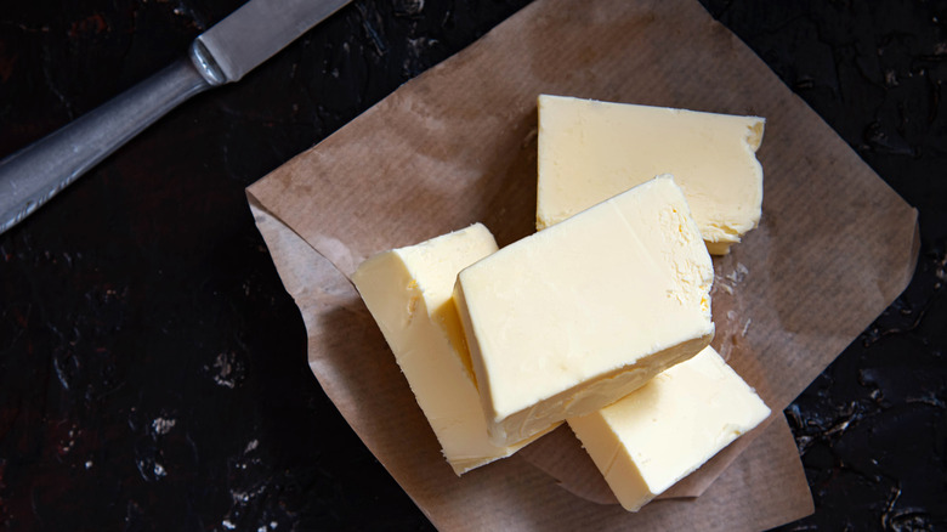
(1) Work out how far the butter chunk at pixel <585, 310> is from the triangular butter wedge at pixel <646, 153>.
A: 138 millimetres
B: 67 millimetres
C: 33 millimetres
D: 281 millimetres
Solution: B
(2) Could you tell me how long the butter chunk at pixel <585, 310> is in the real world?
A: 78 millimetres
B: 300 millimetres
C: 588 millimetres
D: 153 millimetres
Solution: A
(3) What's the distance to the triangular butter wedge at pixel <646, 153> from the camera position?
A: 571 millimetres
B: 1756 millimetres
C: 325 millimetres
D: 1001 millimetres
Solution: C
